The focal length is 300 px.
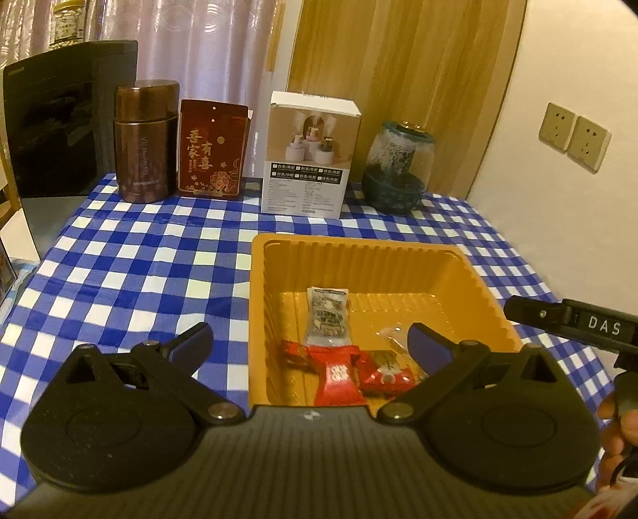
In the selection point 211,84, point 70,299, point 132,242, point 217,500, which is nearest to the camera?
point 217,500

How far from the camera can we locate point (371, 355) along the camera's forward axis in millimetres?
268

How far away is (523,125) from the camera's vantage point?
509 millimetres

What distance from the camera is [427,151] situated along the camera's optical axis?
1.589ft

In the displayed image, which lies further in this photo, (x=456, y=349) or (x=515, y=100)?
(x=515, y=100)

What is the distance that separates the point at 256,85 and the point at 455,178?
964 millimetres

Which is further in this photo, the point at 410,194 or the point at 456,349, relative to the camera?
the point at 410,194

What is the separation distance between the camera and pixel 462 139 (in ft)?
2.01

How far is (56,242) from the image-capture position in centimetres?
31.8

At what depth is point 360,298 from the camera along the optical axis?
36.7 cm

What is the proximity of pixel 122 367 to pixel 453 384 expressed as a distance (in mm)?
97

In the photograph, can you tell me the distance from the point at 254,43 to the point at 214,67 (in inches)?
8.25

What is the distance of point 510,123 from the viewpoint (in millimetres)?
549

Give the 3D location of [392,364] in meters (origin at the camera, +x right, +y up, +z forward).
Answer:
(0.075, -0.103, 0.254)

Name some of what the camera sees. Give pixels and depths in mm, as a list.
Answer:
- checked tablecloth (131, 259): 338 mm
- orange tray (470, 275): 337 mm

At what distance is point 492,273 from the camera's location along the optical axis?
465 mm

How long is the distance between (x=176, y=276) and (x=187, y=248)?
58mm

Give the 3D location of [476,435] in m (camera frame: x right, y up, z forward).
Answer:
(0.034, -0.038, 0.046)
